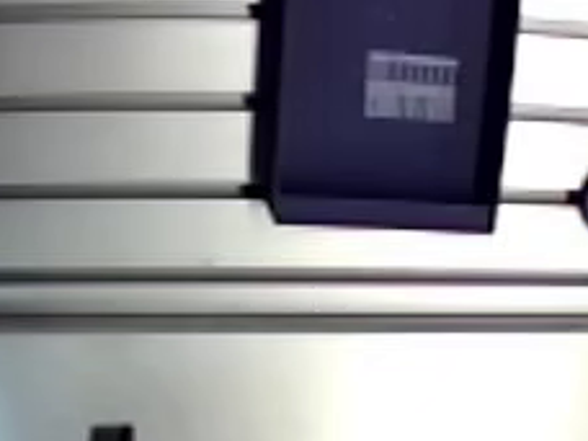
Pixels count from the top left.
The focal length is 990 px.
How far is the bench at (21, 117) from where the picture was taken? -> 524 millimeters.
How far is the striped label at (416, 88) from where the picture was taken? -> 539 millimeters.
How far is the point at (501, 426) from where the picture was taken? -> 604 millimeters.
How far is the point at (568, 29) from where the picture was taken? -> 551 millimeters.
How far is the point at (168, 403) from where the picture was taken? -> 569 millimeters.
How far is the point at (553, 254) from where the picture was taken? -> 584 millimeters.
